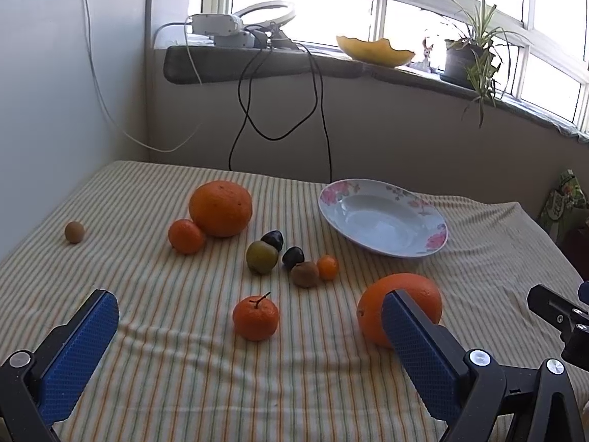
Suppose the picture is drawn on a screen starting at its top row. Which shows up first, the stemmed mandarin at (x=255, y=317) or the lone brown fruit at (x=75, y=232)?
the lone brown fruit

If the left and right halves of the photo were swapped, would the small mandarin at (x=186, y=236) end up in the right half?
yes

